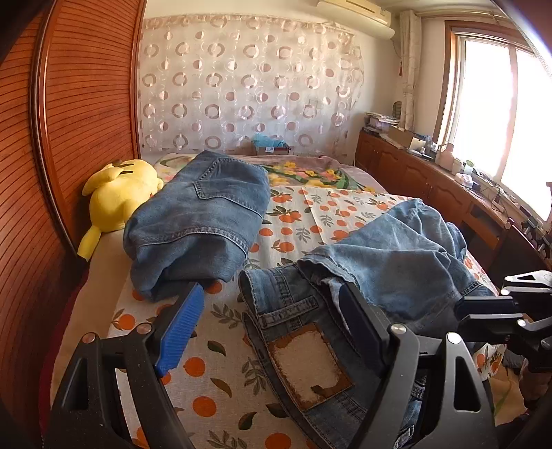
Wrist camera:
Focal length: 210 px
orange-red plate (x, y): no orange-red plate visible
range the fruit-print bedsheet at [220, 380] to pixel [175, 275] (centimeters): 12
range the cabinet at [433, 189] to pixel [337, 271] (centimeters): 161
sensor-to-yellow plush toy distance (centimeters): 51
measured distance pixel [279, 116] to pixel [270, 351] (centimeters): 206
